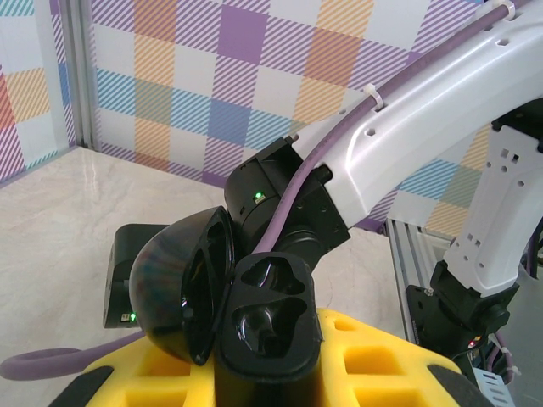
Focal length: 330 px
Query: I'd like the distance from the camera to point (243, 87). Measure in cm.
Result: Approximately 68.2 centimetres.
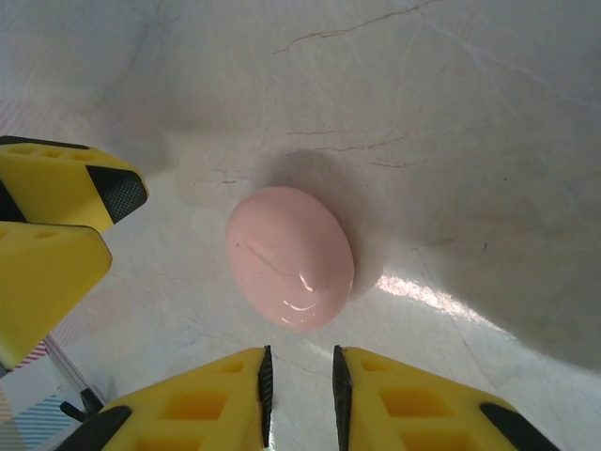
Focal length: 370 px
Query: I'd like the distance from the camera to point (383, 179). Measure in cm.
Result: Approximately 10.3 centimetres.
